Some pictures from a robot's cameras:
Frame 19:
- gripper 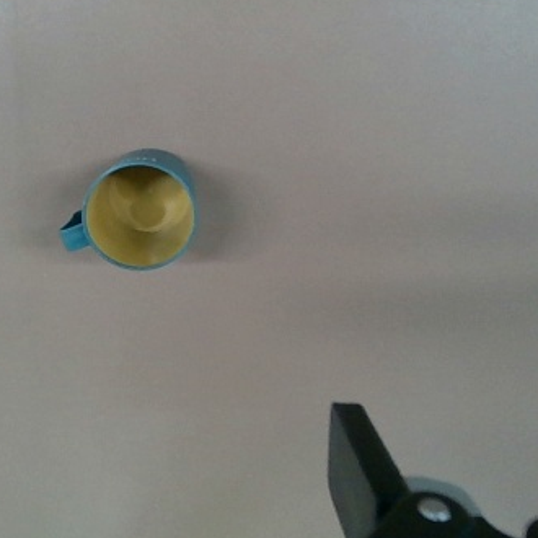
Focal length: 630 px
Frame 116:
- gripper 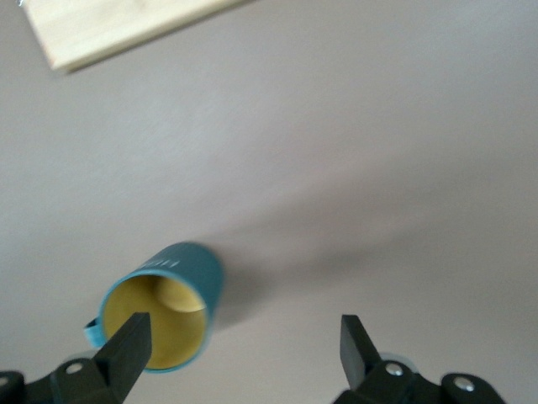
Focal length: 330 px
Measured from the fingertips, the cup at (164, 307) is 19.4 cm away.
